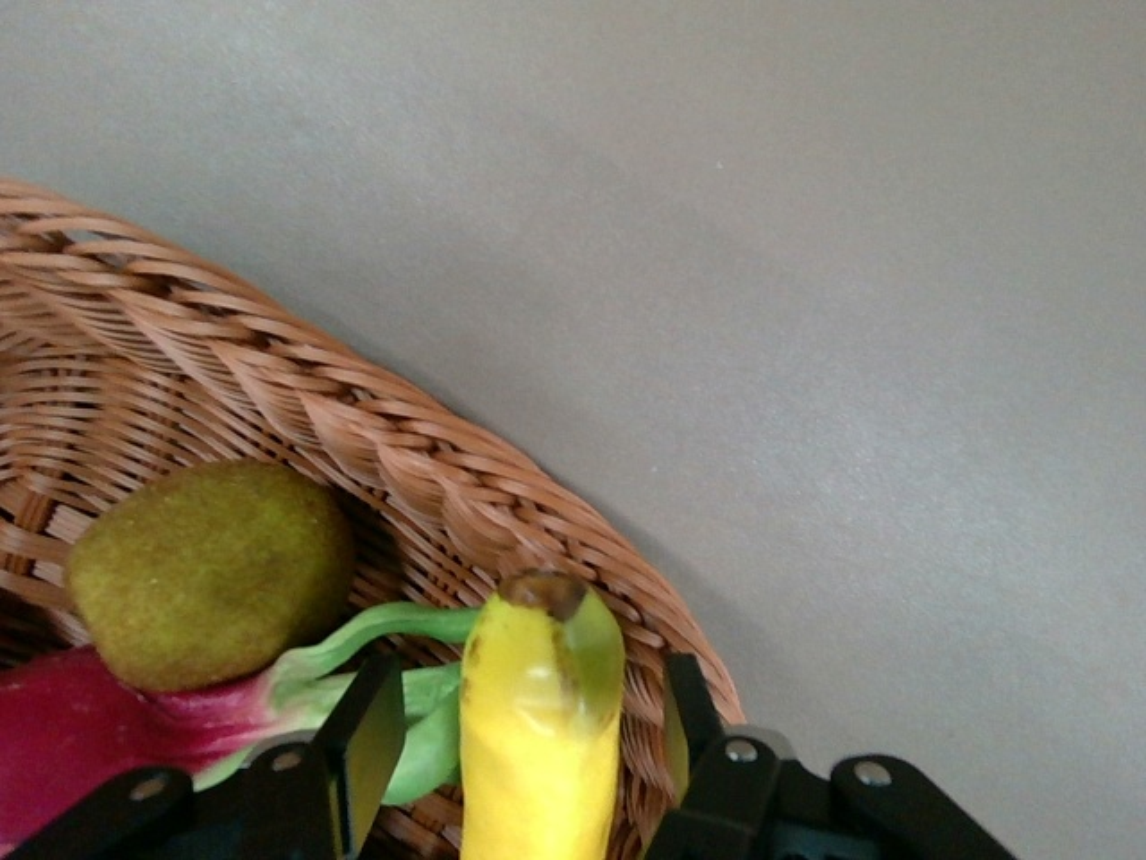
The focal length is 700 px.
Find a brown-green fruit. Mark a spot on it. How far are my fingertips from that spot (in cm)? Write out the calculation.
Where the fingertips would meet: at (531, 685), depth: about 16.4 cm
Brown-green fruit: at (208, 570), depth: about 17.1 cm
Ahead = object depth - fingertip depth = 17.1 - 16.4 = 0.7 cm
Right of the fingertips: about -8.1 cm
Down from the fingertips: about -2.6 cm
Distance = sqrt(ahead^2 + right^2 + down^2) = sqrt(0.7^2 + (-8.1)^2 + (-2.6)^2) = 8.5 cm
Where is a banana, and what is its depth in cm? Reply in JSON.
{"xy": [538, 719], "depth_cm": 14.1}
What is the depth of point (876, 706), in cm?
22.9
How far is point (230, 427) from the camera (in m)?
0.22
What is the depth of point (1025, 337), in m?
0.22
